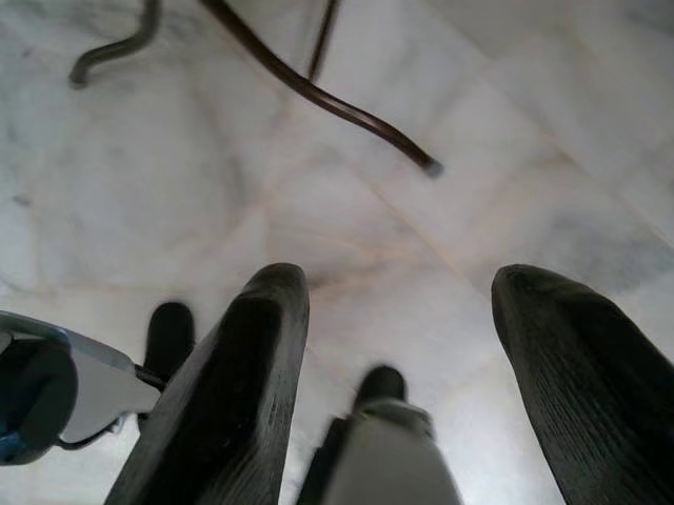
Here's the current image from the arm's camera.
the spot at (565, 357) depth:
0.07 m
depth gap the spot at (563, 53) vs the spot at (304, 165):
0.11 m
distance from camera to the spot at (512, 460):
0.59 m
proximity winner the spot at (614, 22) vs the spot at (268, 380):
the spot at (268, 380)
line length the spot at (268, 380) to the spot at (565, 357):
0.05 m
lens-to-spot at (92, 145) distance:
0.78 m
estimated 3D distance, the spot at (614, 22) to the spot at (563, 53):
0.16 m
